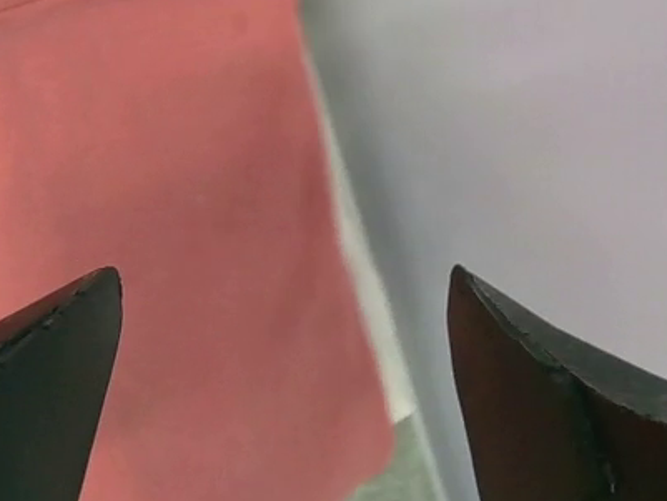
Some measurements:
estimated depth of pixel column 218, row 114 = 10 inches.
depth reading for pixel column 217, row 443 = 10 inches.
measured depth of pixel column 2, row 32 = 8 inches.
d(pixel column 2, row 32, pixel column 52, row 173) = 2 inches.
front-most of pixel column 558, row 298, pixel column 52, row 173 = Pixel column 52, row 173.
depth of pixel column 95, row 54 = 9 inches.
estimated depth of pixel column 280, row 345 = 10 inches.
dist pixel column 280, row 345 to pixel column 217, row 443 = 2 inches.
